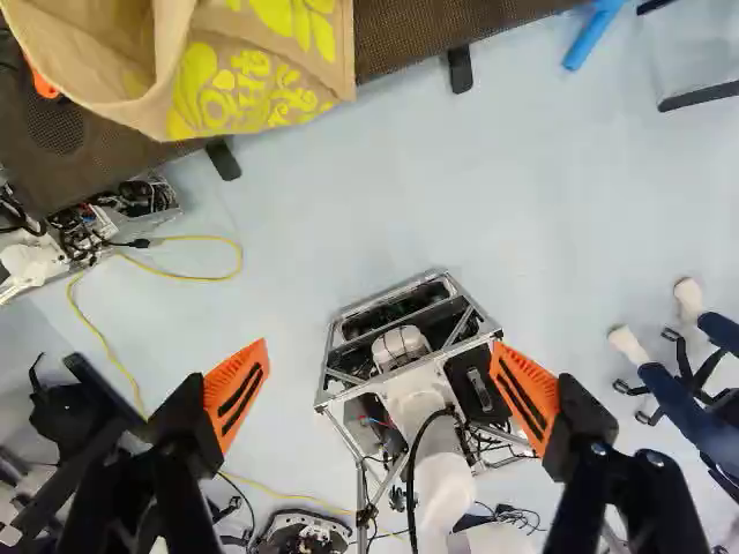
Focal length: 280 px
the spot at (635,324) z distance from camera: 1374 millimeters
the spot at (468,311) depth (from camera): 811 millimeters
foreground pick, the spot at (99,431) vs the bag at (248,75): the bag at (248,75)
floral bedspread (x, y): not found
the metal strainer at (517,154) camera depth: no metal strainer visible
